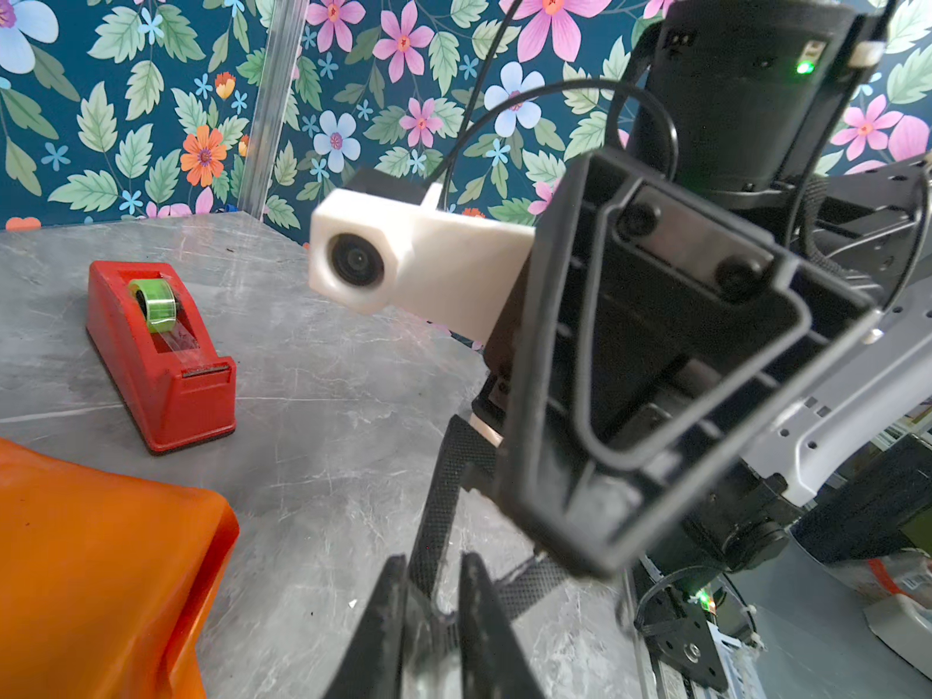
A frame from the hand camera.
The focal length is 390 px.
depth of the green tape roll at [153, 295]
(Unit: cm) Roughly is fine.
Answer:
approximately 30 cm
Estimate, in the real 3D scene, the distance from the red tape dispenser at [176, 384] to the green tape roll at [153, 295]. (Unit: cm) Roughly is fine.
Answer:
approximately 8 cm
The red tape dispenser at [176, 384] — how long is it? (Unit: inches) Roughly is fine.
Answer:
approximately 6 in
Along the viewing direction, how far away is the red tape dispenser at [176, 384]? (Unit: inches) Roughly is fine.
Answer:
approximately 11 in
